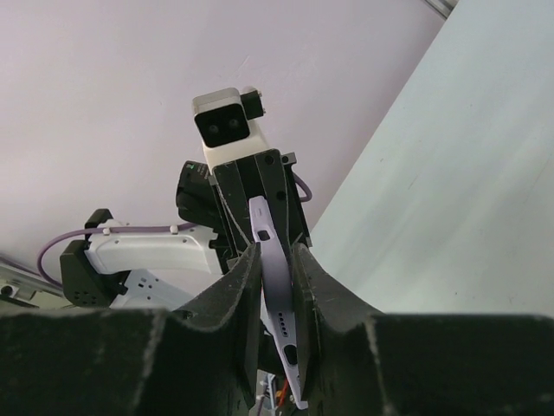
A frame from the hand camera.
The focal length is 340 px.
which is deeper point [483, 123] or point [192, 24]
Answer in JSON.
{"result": "point [192, 24]"}
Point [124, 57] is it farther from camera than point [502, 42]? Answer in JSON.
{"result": true}
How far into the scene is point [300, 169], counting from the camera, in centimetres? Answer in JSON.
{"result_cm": 83}
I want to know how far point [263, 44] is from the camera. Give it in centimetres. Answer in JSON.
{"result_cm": 73}
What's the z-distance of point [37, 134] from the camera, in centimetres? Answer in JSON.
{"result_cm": 73}
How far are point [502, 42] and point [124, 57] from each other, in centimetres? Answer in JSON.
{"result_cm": 70}
